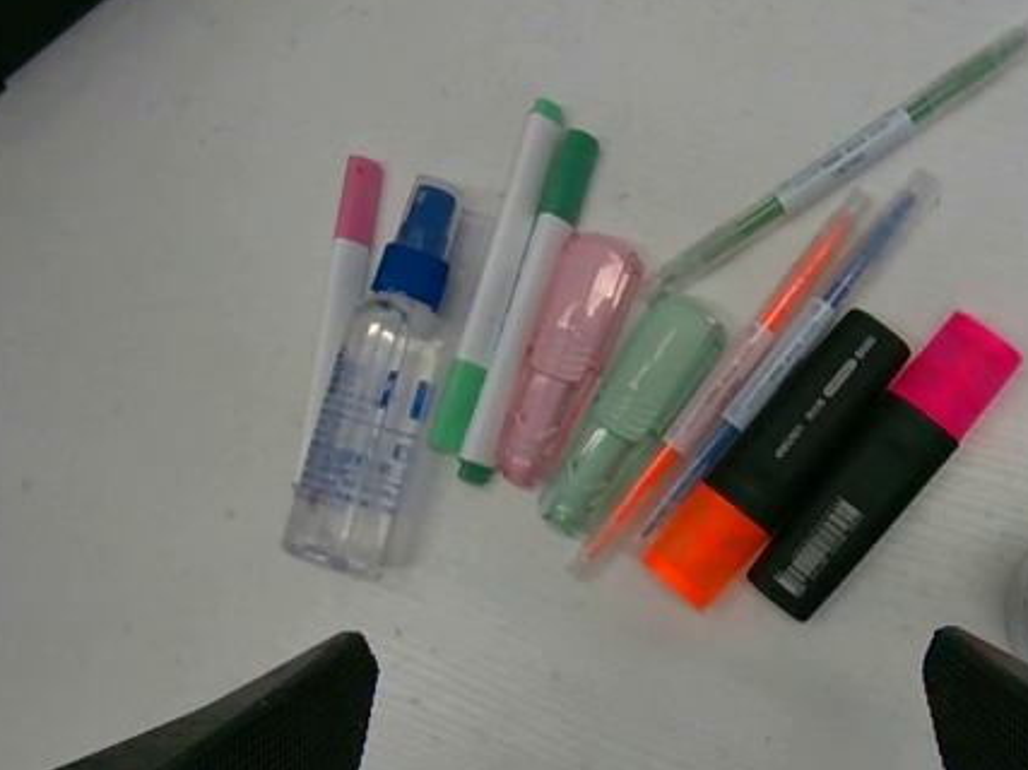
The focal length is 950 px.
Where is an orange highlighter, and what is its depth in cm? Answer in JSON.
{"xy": [694, 427], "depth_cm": 30.2}
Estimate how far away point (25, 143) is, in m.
0.36
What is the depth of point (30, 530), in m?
0.35
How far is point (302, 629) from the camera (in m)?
0.33
